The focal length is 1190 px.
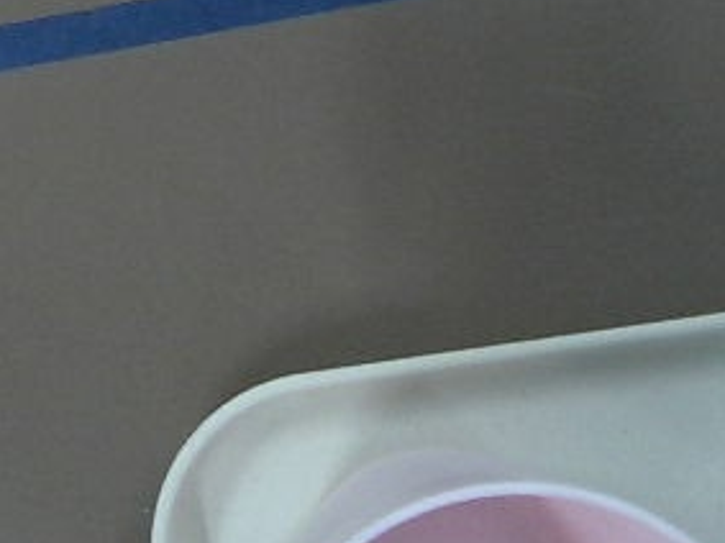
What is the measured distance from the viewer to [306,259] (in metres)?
0.252

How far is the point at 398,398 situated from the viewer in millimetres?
252

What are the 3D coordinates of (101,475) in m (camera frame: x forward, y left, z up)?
(0.249, 0.055, -0.043)

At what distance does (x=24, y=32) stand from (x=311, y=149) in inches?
2.61

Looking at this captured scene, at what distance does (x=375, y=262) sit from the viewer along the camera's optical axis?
254 millimetres

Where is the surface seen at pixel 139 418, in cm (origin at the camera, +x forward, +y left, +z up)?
(25.0, 4.7, -3.1)

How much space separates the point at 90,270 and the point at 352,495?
0.233ft

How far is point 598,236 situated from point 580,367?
1.08 inches

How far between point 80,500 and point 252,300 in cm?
5.5

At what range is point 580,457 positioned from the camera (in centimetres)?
25.7

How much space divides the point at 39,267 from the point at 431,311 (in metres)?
0.083

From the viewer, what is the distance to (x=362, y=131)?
253mm

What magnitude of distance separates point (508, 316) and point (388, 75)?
0.185 feet

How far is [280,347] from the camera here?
252 millimetres

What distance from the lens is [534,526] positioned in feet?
0.835

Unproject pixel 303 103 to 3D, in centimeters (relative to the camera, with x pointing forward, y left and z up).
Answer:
(25.2, 1.2, 3.6)

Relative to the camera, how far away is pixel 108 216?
0.814 ft

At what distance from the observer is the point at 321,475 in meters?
0.251
